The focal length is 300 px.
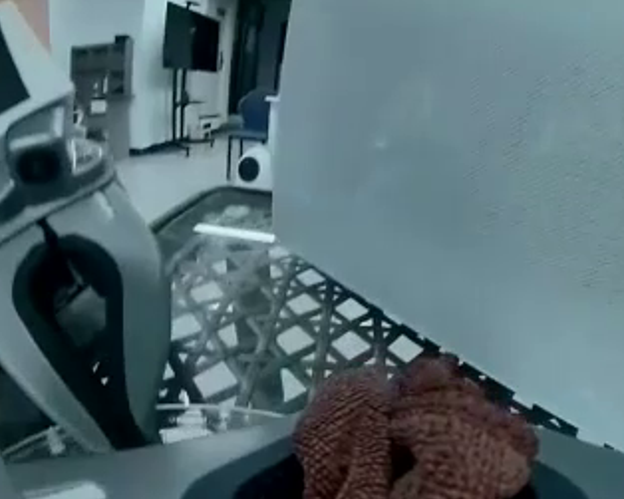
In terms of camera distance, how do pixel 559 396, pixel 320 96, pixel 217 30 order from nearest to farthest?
pixel 559 396 < pixel 320 96 < pixel 217 30

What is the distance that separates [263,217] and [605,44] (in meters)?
0.361

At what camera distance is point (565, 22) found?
0.073 metres

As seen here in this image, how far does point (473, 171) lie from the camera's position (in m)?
0.123

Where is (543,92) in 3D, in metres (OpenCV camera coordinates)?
(0.089, -0.067, 0.089)

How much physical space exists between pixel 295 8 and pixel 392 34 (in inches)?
3.76

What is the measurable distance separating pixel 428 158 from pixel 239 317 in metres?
0.175

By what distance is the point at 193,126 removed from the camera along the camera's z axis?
4274mm

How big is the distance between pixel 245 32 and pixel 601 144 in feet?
20.971

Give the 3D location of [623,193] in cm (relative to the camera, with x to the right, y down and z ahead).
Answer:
(11.5, -2.4, 7.3)

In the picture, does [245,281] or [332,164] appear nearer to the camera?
[332,164]

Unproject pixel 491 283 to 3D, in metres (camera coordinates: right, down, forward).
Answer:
(0.088, 0.017, 0.129)

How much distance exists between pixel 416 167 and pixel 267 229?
0.237 meters

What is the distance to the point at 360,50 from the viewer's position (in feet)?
0.508

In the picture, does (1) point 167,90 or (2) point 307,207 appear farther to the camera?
(1) point 167,90

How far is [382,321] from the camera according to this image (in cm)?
23.4

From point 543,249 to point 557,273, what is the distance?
0.042 ft

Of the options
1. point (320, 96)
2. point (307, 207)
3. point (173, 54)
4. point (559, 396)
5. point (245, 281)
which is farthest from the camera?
point (173, 54)

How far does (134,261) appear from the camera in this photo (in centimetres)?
13.5

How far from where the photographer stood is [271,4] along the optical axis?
4.953 m

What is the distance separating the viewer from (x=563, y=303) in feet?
0.331

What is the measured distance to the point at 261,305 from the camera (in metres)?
0.244

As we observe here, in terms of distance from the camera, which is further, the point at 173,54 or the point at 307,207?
the point at 173,54
